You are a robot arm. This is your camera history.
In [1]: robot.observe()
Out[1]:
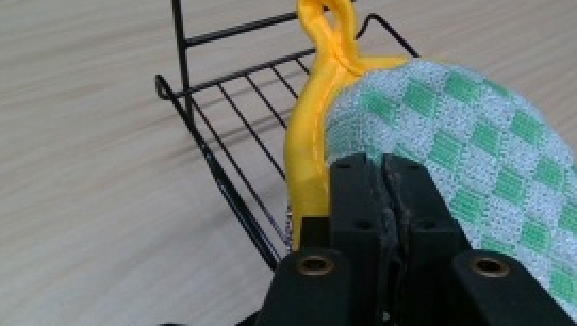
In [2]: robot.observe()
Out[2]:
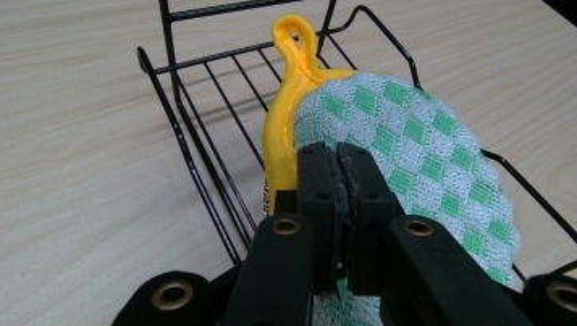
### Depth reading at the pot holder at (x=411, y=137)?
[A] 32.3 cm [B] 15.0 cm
B

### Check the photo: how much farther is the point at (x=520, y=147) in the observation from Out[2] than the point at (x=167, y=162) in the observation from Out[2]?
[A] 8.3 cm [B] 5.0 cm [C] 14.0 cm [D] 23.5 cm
B

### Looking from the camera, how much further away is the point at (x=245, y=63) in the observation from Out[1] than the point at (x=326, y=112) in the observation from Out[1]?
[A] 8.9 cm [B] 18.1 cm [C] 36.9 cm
B

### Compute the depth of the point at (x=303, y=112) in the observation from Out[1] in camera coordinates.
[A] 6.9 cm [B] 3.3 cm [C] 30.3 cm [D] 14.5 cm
D

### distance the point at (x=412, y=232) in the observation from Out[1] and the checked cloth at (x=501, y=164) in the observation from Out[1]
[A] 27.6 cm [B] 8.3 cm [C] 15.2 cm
B

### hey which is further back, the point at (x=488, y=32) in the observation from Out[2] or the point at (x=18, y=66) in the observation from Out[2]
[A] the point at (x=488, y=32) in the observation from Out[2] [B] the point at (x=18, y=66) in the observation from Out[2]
A

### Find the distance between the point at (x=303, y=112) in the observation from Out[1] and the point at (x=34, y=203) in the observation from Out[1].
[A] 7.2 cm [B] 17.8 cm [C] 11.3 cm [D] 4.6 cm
B

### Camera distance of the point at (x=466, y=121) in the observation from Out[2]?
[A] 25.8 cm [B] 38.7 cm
A

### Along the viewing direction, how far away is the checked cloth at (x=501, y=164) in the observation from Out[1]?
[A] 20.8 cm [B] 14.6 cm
B

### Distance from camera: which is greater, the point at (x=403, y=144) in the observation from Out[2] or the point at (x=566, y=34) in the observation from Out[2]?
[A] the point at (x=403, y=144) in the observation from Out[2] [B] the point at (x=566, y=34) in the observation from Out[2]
B

